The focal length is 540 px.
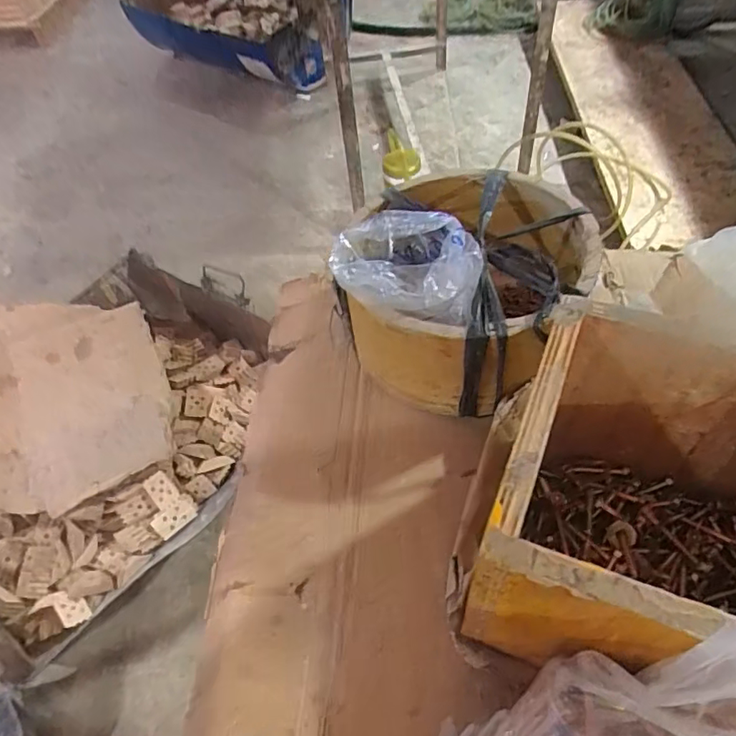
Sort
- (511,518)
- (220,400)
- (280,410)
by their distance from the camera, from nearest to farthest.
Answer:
(511,518) < (280,410) < (220,400)

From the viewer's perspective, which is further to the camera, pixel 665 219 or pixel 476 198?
pixel 665 219

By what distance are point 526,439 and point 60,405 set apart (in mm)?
1412

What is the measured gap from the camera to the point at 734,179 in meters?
2.092

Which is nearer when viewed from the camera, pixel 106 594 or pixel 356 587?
pixel 356 587

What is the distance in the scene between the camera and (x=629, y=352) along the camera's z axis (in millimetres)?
333

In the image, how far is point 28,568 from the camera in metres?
1.199

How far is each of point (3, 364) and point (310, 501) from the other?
4.489 ft

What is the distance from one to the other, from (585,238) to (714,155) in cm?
221.6

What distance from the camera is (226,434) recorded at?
135.3 cm

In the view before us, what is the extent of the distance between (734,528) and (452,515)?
0.682 feet

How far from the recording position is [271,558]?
16.71 inches

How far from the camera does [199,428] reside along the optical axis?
4.449 feet

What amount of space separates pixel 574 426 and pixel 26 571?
4.146ft

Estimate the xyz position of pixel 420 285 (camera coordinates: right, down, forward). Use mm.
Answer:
(44, -66, 450)

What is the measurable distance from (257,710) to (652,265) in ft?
1.986

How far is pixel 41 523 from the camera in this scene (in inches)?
49.66

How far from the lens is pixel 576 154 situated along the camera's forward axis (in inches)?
86.90

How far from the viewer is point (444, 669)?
0.359m

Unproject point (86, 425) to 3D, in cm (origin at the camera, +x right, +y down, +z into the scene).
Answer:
(-68.0, 14.4, 133.2)

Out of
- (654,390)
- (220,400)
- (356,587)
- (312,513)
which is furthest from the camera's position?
(220,400)

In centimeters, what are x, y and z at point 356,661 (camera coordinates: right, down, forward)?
(-0.8, 21.1, 37.1)

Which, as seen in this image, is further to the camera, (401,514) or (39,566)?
(39,566)
